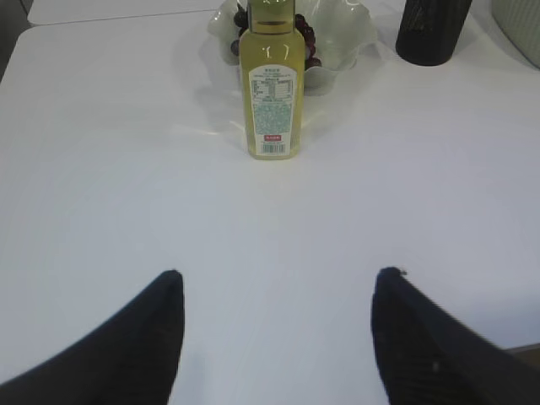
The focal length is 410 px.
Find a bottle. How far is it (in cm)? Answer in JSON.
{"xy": [271, 84], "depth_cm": 38.4}
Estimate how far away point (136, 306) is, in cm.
9.5
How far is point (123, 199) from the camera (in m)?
0.433
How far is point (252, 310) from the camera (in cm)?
35.6
